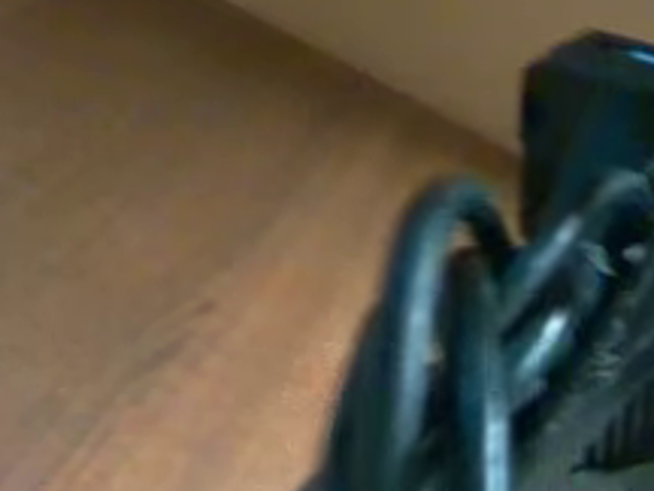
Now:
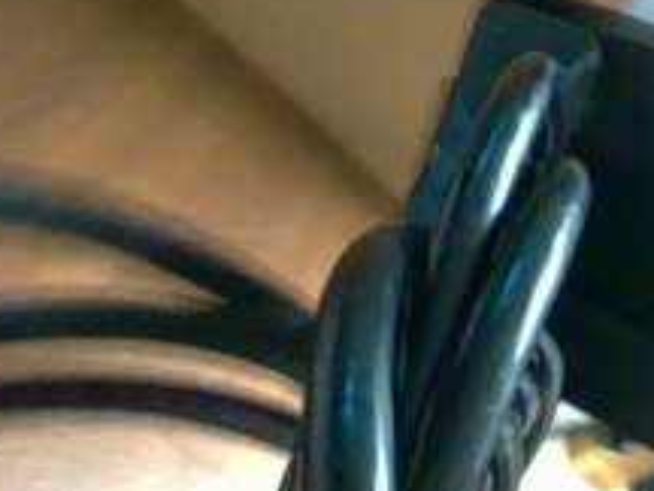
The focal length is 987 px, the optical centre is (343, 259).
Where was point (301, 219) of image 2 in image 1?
hidden
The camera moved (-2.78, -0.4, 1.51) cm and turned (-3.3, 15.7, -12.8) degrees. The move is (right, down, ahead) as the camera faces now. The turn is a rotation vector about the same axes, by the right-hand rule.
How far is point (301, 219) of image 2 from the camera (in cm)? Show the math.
Same point in image 1: hidden, so can't triangulate
Depth ≈ 79.7 cm
